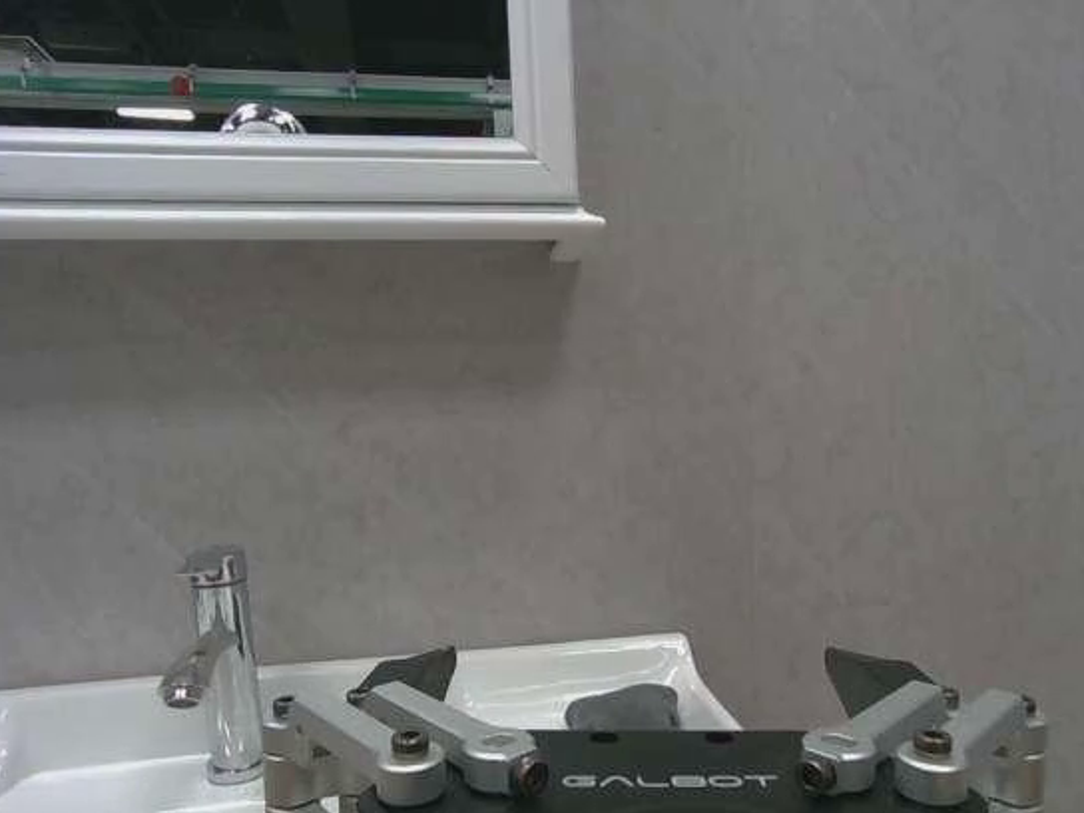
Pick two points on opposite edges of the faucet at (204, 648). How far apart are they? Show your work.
Physical size ≈ 19.6 cm
Edge pixels: (195, 552), (218, 784)
Size in the image = √((218 − 195)² + (784 − 552)²) = 233 px
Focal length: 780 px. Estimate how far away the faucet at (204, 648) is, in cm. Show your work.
Distance from the camera = focal length × physical size ÷ size in the image = 780 × 19.6 ÷ 233 = 65.6 cm
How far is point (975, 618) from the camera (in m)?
0.85
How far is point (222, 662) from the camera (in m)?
0.62
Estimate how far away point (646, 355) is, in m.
0.76
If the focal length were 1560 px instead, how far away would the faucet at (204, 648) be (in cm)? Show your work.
Distance from the camera = focal length × physical size ÷ size in the image = 1560 × 19.6 ÷ 233 = 131.2 cm
